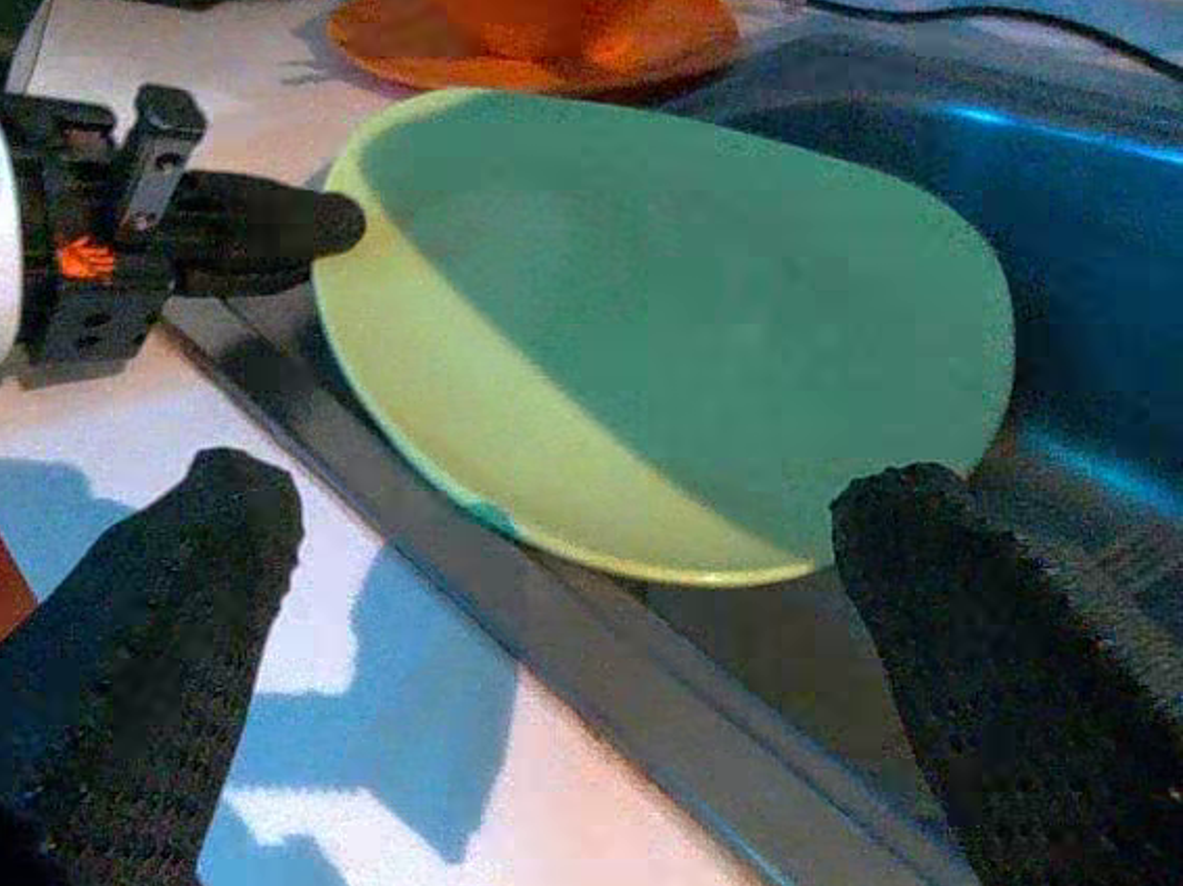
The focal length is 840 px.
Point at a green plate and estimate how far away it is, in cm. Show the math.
Position in the image: (636, 331)
Edge pixels: (315, 279), (999, 416)
Apparent size = sqrt((999 - 315)^2 + (416 - 279)^2) = 698 px
Physical size: about 20.1 cm
Depth = focal length * physical size / apparent size = 840 * 20.1 / 698 = 24.2 cm
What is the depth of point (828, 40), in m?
0.456
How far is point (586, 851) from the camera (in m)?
0.141
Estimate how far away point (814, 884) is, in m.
0.134
